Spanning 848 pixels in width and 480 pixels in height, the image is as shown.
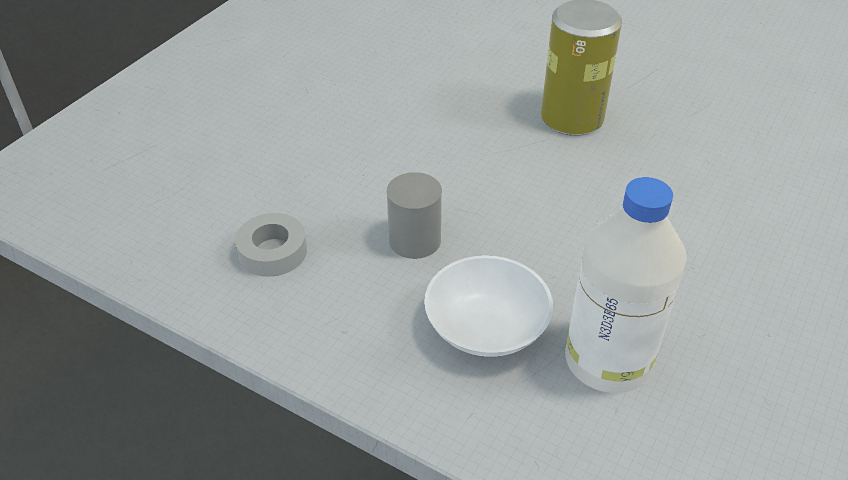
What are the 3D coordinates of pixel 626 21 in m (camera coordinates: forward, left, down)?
(1.026, -0.247, -0.266)

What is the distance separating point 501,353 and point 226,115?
0.431 meters

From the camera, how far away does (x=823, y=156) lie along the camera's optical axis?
840 millimetres

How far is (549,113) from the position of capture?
86.0cm

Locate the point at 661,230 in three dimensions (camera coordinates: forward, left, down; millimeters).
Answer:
(550, -155, -6)

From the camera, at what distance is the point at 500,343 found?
2.194ft

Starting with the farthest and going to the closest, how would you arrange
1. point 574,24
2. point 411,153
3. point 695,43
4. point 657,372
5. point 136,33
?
point 136,33 > point 695,43 > point 411,153 > point 574,24 > point 657,372

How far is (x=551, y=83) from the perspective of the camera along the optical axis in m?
0.837

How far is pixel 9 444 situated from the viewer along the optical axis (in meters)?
1.609

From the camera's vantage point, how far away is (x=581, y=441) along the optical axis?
61.0 cm

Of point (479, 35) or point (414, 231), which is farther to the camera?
point (479, 35)

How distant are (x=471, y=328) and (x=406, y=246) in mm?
100

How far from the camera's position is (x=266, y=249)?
723 mm

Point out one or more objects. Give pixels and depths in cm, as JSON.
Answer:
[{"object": "bowl", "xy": [488, 305], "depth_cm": 69.7}]

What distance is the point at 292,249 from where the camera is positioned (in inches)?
28.48

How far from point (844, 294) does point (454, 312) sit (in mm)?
330

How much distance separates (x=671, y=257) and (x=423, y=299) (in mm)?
226

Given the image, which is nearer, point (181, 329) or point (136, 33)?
point (181, 329)
